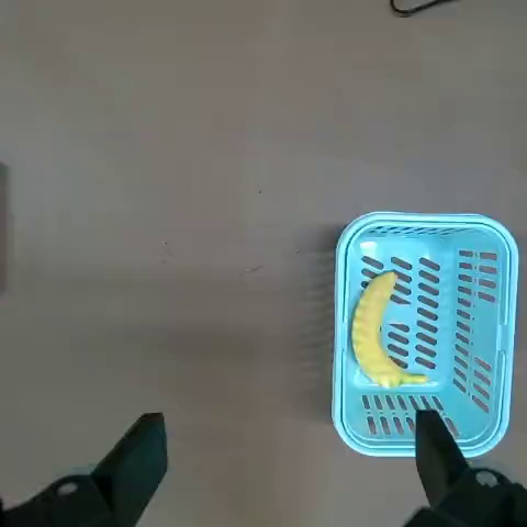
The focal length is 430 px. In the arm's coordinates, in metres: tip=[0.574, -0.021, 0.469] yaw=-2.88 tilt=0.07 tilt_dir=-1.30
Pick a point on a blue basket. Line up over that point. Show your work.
Blue basket: pixel (425, 225)
Spot straight below the gripper: (313, 287)
Gap right in the picture ≈ 0.126 m
Gap up in the picture ≈ 0.081 m
Picture right, in the arm's axes = (cos(yaw), sin(yaw)) = (cos(-2.88), sin(-2.88)) = (-0.966, -0.259)
Picture up, in the arm's axes = (-sin(yaw), cos(yaw)) = (0.259, -0.966)
Move = gap right × picture right + gap up × picture up = 0.126 × (-0.966, -0.259) + 0.081 × (0.259, -0.966) = (-0.101, -0.111) m
Target = tip + move = (0.574, -0.021) + (-0.101, -0.111) = (0.473, -0.132) m
Length of the move = √((-0.101)² + (-0.111)²) = 0.150 m
Lined up before moving (within 0.02 m)? 0.150 ≥ 0.02, so no
